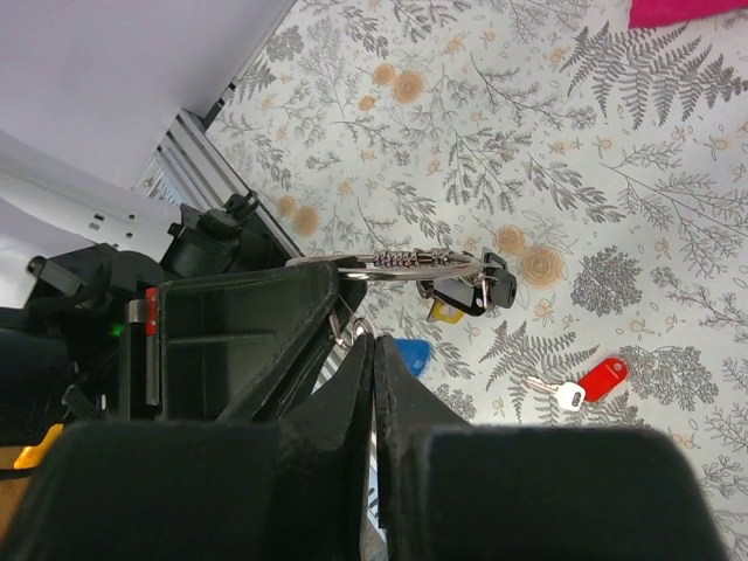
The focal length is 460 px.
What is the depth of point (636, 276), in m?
0.400
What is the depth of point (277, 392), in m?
0.182
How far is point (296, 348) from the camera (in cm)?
17.0
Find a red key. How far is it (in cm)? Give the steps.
Location: (611, 371)
Opposite edges: (585, 392), (623, 362)
Size in pixels = √((623 - 585)² + (392 - 362)²) = 48 px
Physical size ≈ 4.1 cm
Depth = focal length × physical size / size in pixels = 460 × 4.1 / 48 = 39.3 cm
